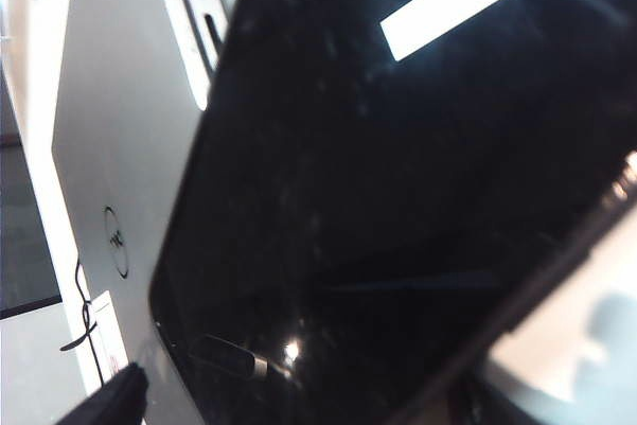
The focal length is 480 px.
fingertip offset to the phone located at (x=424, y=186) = Right: 2.2 cm, then up: 3.9 cm, then forward: 1.0 cm
